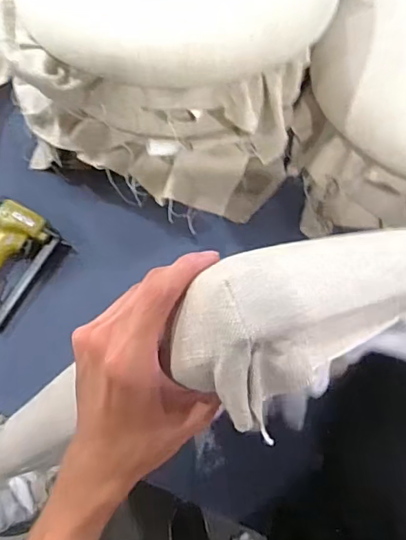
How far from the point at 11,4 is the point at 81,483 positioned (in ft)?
2.112

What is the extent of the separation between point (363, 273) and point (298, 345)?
6.4 cm

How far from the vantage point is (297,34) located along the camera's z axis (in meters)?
0.659

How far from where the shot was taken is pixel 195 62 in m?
0.616

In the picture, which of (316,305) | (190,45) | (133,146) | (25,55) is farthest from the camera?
(133,146)

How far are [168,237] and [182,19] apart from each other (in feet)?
1.253

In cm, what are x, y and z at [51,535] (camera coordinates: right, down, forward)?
(-9.3, 16.3, 32.6)

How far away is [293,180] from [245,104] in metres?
0.262

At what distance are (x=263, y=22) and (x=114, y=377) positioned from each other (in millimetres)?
511

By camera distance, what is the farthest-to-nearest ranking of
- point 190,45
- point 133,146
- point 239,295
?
point 133,146, point 190,45, point 239,295

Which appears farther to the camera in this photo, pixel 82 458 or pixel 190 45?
pixel 190 45

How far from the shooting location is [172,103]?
66.1cm

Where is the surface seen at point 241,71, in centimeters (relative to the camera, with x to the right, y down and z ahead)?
(4.8, -25.2, 64.5)

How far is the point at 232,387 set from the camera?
27.4 centimetres

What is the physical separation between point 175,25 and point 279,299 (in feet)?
1.448

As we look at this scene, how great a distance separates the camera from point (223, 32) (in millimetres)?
610

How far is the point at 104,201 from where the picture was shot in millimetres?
920

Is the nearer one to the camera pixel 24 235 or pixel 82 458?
pixel 82 458

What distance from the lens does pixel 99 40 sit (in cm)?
59.9

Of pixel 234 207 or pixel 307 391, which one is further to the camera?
pixel 234 207

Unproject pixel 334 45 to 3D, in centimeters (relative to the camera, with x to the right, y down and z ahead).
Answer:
(20.4, -34.8, 78.6)

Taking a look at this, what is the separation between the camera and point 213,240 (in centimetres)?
87.6

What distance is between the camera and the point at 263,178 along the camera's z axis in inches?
36.18
